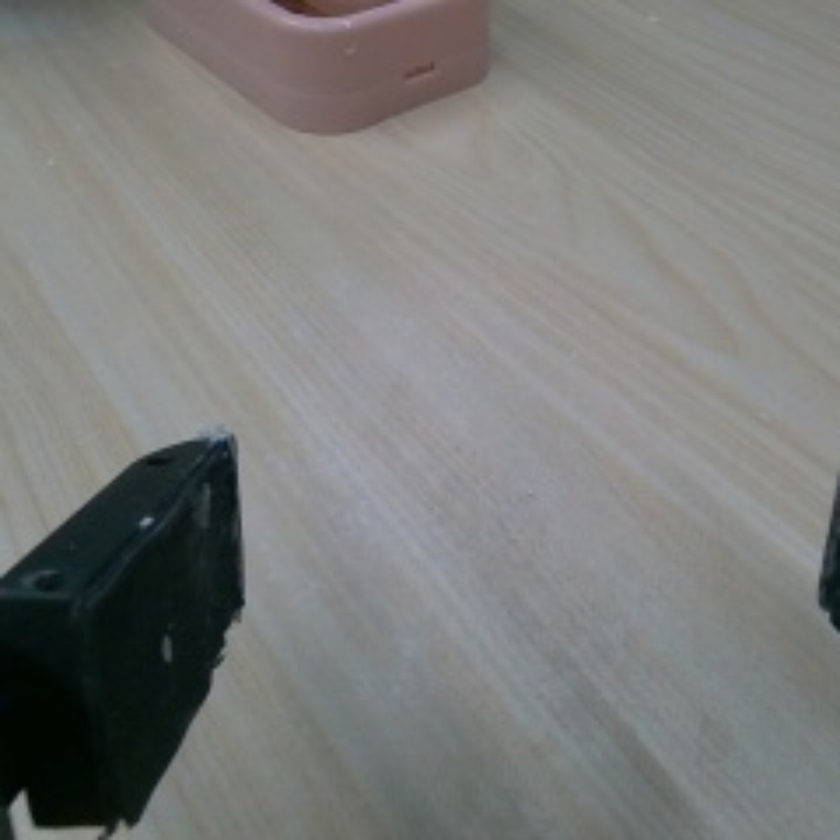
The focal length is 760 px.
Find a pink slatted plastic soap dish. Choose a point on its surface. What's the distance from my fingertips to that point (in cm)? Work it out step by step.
Where the fingertips would meet: pixel (517, 463), depth ≈ 11.2 cm
Pink slatted plastic soap dish: pixel (337, 61), depth ≈ 22.8 cm
Forward = object depth − fingertip depth = 22.8 − 11.2 = 11.6 cm
Right of the fingertips ≈ -4.5 cm
Down from the fingertips ≈ -11.4 cm
Total distance = √(forward² + right² + down²) = √(11.6² + (-4.5)² + (-11.4)²) = 16.9 cm
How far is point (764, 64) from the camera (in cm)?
27.8
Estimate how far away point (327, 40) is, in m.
0.223
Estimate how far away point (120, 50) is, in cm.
26.6
